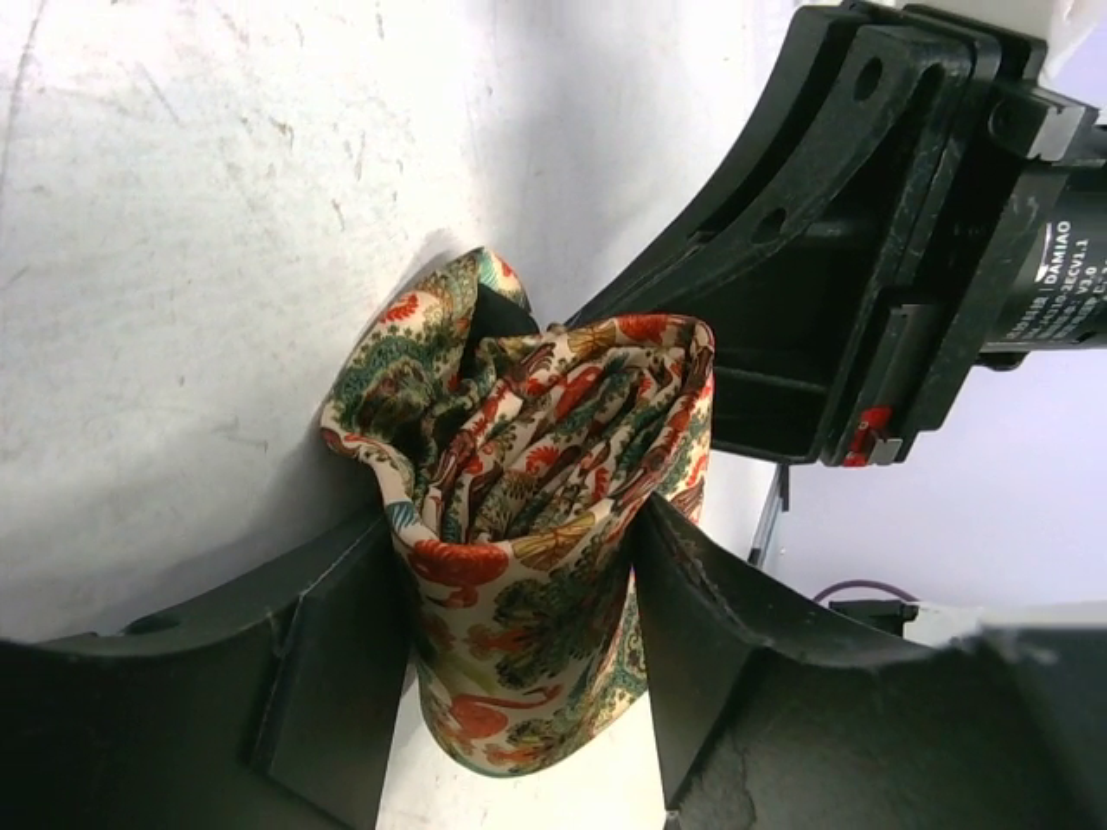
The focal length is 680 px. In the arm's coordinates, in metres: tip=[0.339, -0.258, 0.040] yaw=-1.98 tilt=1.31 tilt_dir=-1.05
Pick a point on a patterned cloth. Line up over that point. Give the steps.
Patterned cloth: at (516, 450)
Spot straight below the gripper: (429, 494)
Error right in the image ≈ -0.008 m (measured parallel to the ground, though from here the point appears right of the landing spot)
Error up in the image ≈ 0.012 m
Image right, in the arm's axes = (cos(yaw), sin(yaw)) = (cos(-1.98), sin(-1.98)) = (-0.398, -0.917)
Image up, in the arm's axes = (-sin(yaw), cos(yaw)) = (0.917, -0.398)
Move = error right * image right + error up * image up = -0.008 * (-0.398, -0.917) + 0.012 * (0.917, -0.398) = (0.014, 0.003) m
New position = tip + move = (0.339, -0.258) + (0.014, 0.003) = (0.353, -0.255) m
Length of the move = sqrt(0.014^2 + 0.003^2) = 0.014 m
Lined up already (within 0.02 m)? 0.014 < 0.02, so yes
